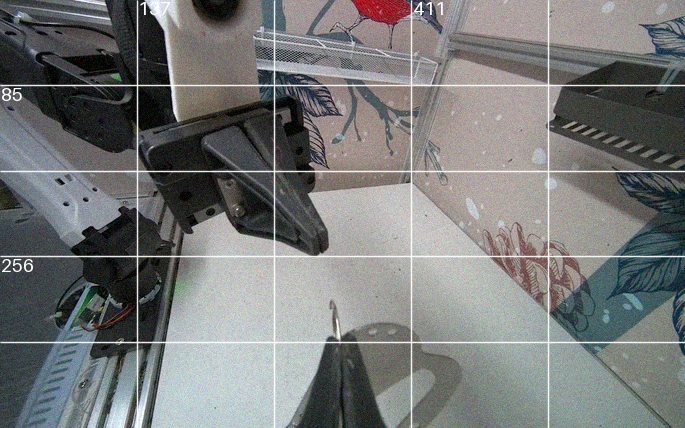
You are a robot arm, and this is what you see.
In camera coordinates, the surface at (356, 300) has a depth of 0.470 m.
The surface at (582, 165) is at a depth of 0.472 m.
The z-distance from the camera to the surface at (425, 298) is 0.496 m.
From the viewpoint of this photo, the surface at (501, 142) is 0.610 m away.
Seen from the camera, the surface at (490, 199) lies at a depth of 0.648 m.
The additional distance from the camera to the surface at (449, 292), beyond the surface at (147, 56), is 0.345 m.
